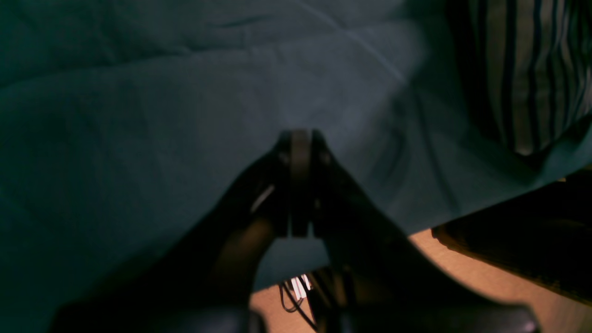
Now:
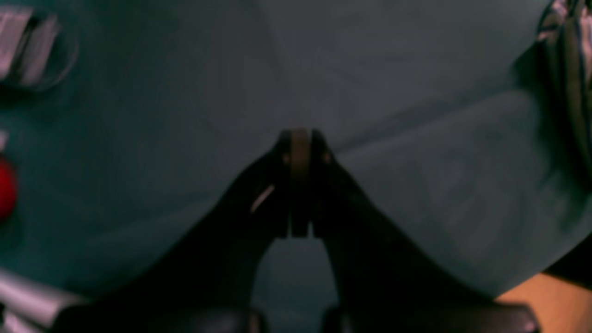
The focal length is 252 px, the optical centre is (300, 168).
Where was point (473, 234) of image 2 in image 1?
hidden
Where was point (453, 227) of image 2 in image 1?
hidden
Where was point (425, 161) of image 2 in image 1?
[276, 70]
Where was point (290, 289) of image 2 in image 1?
[77, 209]
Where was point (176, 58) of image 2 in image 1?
out of view
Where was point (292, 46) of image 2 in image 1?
out of view
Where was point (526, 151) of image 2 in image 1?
[412, 78]
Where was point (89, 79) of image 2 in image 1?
out of view
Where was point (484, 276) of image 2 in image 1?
hidden
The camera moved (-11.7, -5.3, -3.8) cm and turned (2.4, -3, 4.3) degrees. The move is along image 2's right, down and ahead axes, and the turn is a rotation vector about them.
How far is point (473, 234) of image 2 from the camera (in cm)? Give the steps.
Same point in image 1: hidden, so can't triangulate
Depth by eye ~ 22.0 cm
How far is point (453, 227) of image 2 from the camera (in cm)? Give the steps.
Same point in image 1: hidden, so can't triangulate
Depth by eye ~ 21.6 cm
